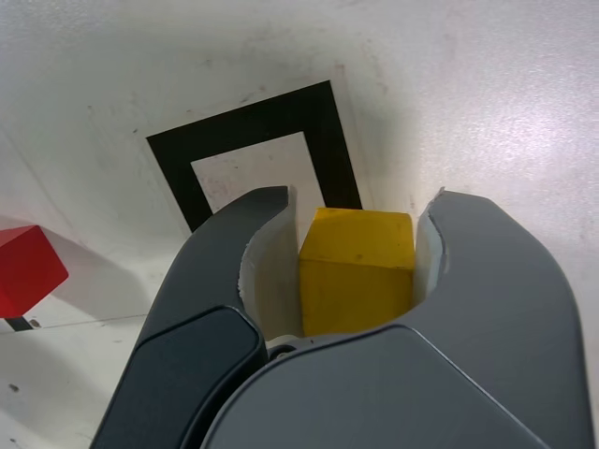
[request] Quick one: depth of point (x=67, y=112)?
[A] 0.290 m
[B] 0.188 m
[C] 0.448 m
[D] 0.121 m
[reply] [B]
[request] How far away from the viewer does point (x=90, y=99) sit?
[A] 0.103 m
[B] 0.182 m
[reply] [B]
[request] Which lies at the greater depth: point (x=170, y=196) or point (x=312, y=298)?
[A] point (x=170, y=196)
[B] point (x=312, y=298)
[reply] [A]
